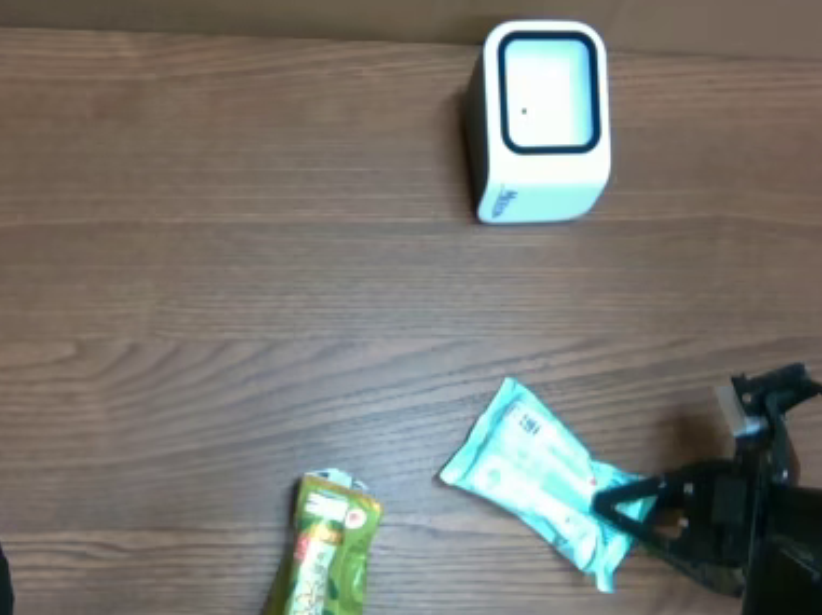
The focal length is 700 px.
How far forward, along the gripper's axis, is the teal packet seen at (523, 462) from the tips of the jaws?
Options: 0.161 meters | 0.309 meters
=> 0.309 meters
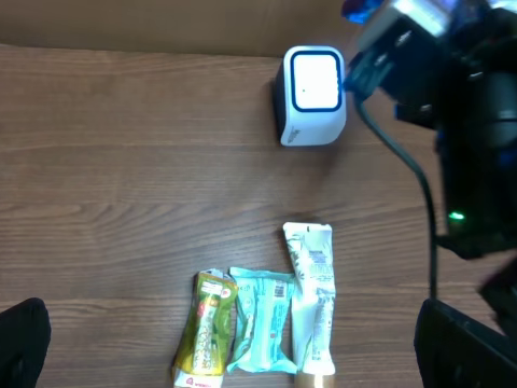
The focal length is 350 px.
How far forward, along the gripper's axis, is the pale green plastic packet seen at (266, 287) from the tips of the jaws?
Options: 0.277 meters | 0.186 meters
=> 0.277 meters
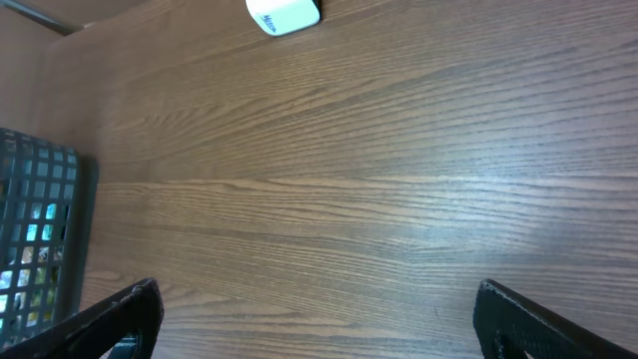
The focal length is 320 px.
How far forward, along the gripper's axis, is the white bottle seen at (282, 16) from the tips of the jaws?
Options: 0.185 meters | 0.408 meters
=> 0.408 meters
